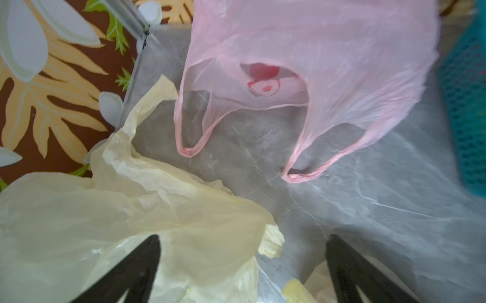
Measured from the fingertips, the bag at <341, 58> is 0.245m away.
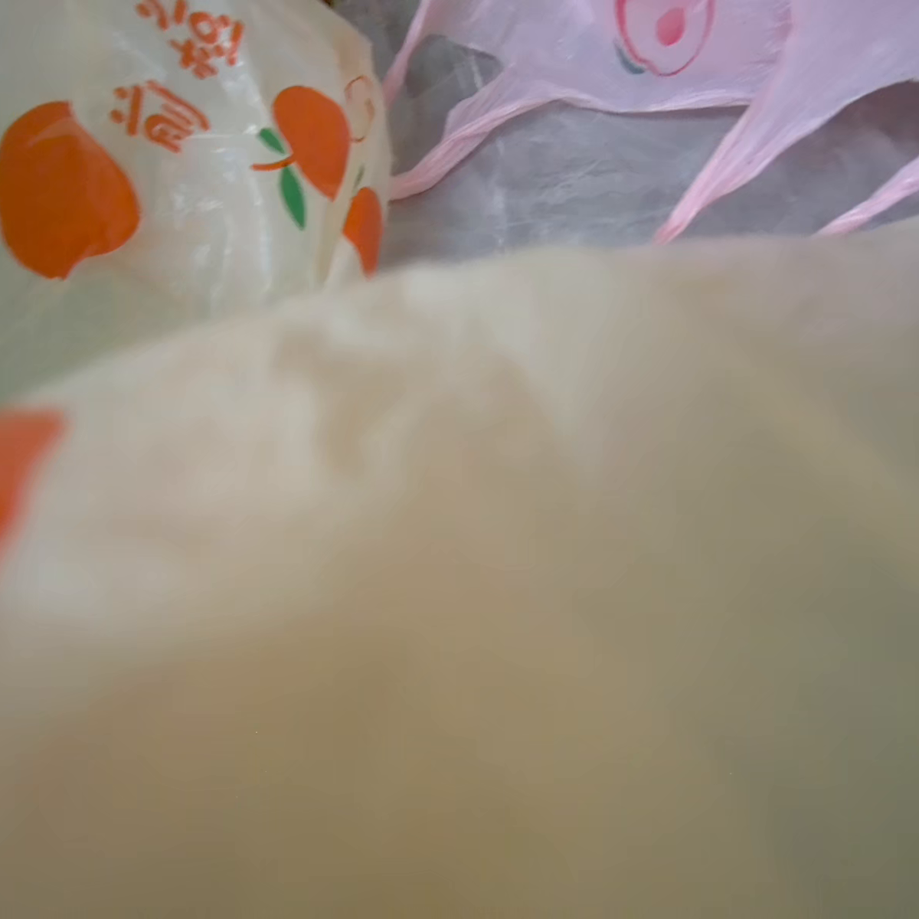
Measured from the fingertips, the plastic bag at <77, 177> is 0.226m away.
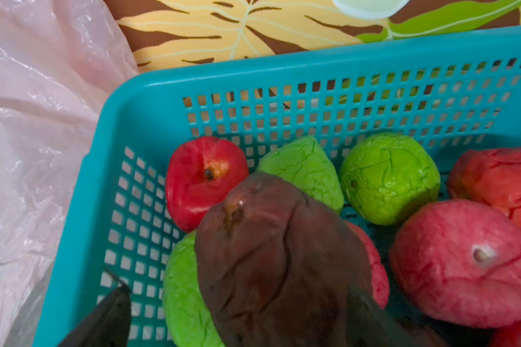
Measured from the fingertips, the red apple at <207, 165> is 0.116m away.
